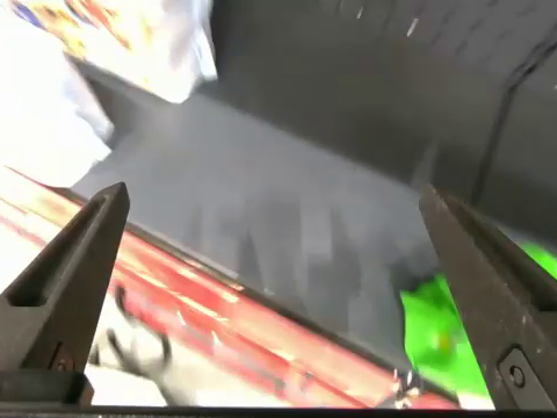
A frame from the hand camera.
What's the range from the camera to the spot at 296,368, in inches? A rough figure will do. Roughly 11 inches
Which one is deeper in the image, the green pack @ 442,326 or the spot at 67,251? The green pack @ 442,326
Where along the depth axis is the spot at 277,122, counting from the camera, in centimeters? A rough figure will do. Roughly 35 centimeters
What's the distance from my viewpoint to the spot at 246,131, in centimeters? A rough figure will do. Roughly 35 centimeters
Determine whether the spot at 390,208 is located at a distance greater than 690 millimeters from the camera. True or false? False
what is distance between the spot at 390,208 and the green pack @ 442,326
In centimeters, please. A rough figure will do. Roughly 11 centimeters
